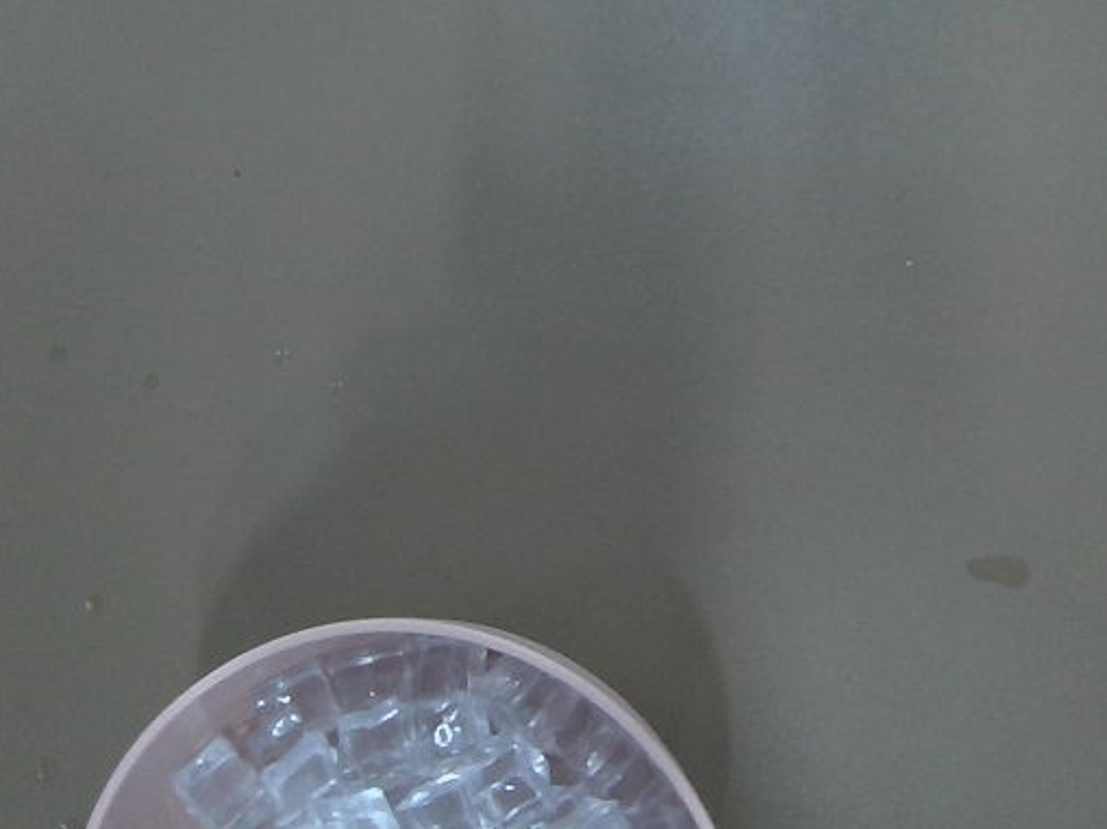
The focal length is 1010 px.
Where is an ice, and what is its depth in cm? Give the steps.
Pixel: (222, 790)
Endpoints: (193, 760), (255, 827)
Size in the image = √((255 - 193)² + (827 - 760)²) = 91 px
True size ≈ 2.9 cm
Depth = focal length × true size / size in the image = 1010 × 2.9 / 91 = 32.2 cm
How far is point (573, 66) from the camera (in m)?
0.383
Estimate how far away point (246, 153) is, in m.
0.396
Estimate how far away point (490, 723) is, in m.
0.320
